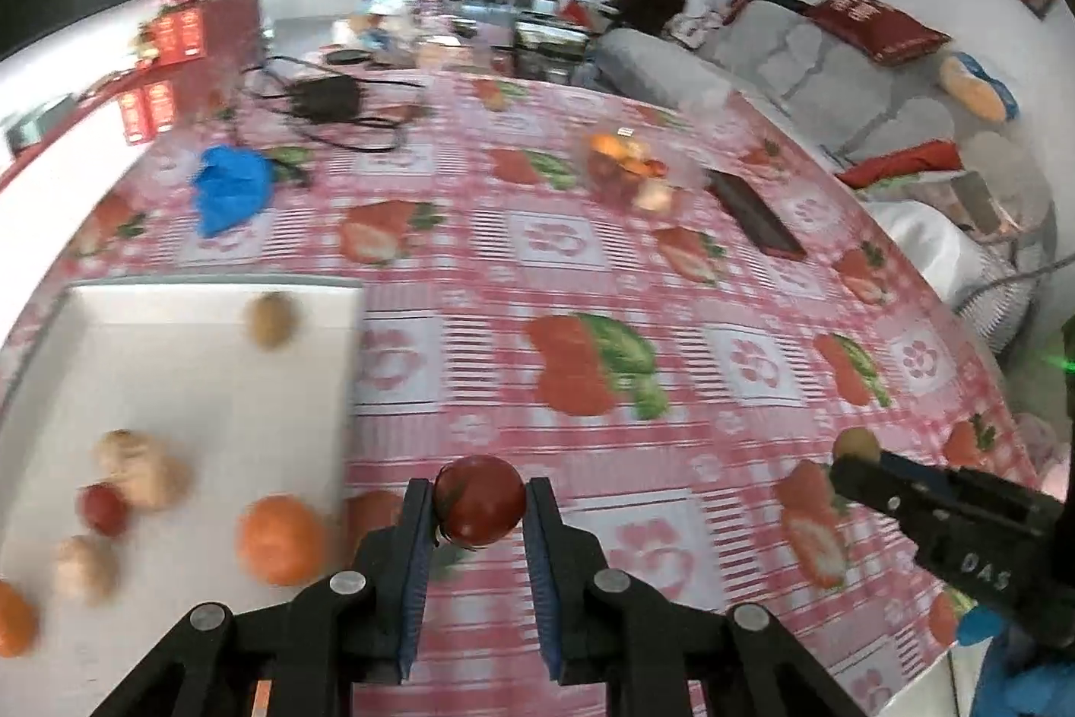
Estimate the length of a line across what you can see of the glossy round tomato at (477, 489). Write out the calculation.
Real span ≈ 2.4 cm
Opposite edges: (470, 456), (491, 544)
Span in the image = √((491 - 470)² + (544 - 456)²) = 90 px
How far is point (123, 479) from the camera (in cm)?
15.9
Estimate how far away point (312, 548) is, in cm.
15.7
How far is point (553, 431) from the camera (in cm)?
23.6
